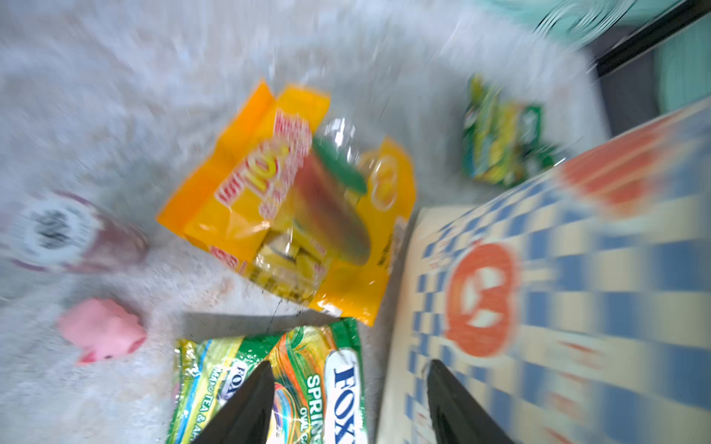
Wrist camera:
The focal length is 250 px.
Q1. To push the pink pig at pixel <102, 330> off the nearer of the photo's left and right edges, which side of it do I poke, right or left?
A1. Right

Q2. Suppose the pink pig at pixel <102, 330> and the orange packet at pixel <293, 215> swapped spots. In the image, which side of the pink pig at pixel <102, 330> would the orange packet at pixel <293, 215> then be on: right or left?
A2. Left

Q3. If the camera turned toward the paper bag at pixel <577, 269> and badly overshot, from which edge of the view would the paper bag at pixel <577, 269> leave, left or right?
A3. Left

